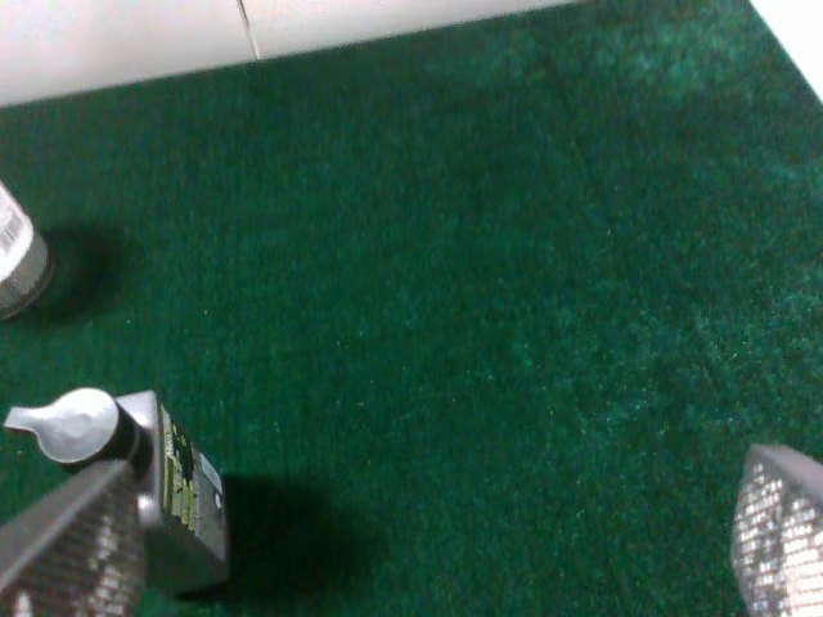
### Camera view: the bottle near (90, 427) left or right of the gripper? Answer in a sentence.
Compared with the jaws, the bottle near (90, 427) is off to the left.

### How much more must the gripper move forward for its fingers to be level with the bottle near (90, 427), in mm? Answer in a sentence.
Along where the gripper points, the separation between its tips and the bottle near (90, 427) is 162 mm.

